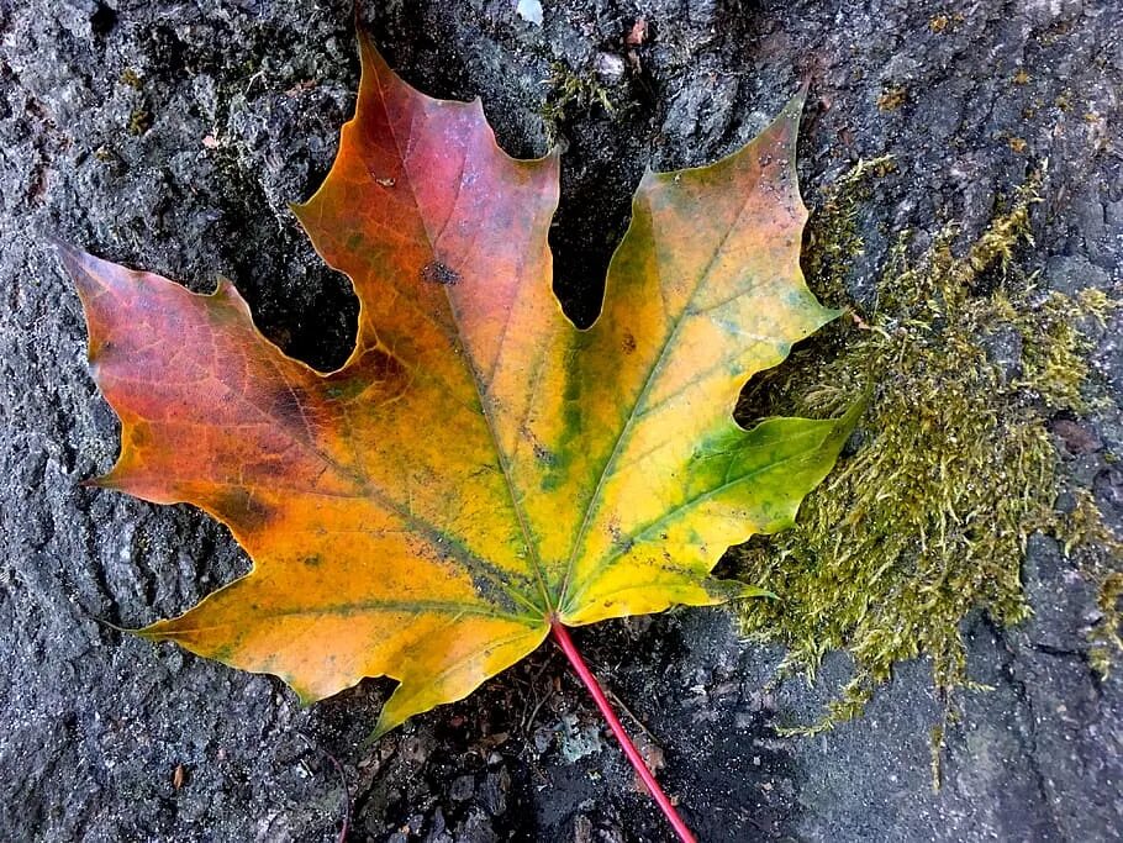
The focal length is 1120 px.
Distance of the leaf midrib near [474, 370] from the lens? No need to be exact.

Approx. 191 millimeters

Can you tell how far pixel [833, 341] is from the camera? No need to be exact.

Approx. 202 millimeters

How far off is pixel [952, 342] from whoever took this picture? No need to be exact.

Approx. 193 millimeters

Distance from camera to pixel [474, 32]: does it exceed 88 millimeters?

Yes

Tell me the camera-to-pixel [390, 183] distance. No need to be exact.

Approx. 186 millimeters

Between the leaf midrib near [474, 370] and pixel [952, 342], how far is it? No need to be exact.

Approx. 82 millimeters

